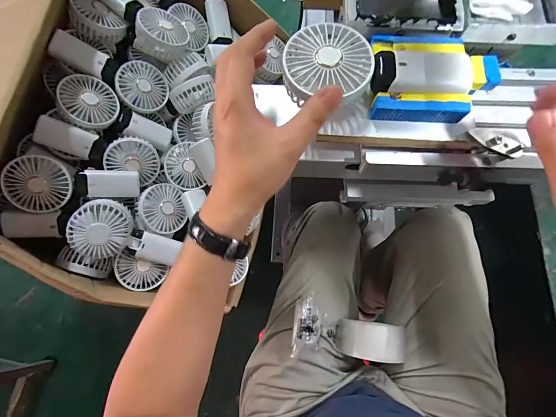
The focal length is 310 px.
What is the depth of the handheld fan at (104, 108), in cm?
54.3
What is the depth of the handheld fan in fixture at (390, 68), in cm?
31.6
